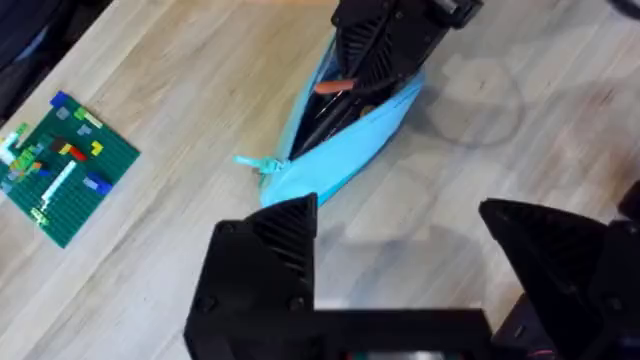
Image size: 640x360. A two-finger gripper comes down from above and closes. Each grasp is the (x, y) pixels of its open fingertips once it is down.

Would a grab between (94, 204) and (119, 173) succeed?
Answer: Yes

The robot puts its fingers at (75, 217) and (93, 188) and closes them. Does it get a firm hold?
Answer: No

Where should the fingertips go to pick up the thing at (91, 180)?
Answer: [[92, 195], [110, 172]]

